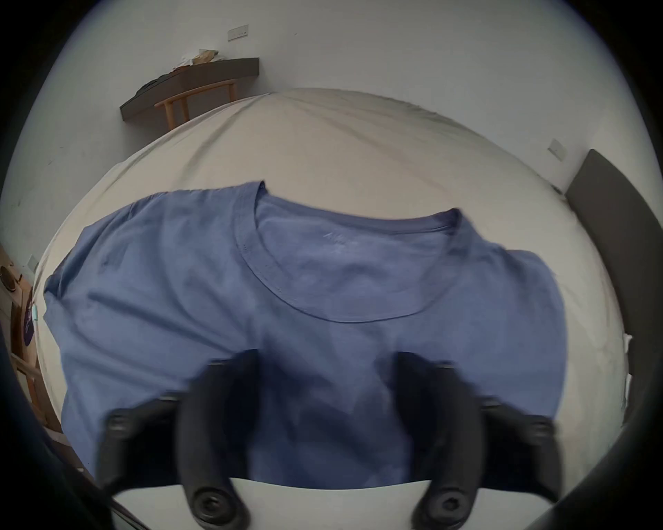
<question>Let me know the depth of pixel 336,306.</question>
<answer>13.8 centimetres</answer>
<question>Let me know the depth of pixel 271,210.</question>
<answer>15.5 centimetres</answer>
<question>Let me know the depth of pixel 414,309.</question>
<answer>14.2 centimetres</answer>
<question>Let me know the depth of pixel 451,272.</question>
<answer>16.4 centimetres</answer>
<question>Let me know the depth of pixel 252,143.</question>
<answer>25.5 centimetres</answer>
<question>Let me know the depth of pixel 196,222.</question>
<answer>14.8 centimetres</answer>
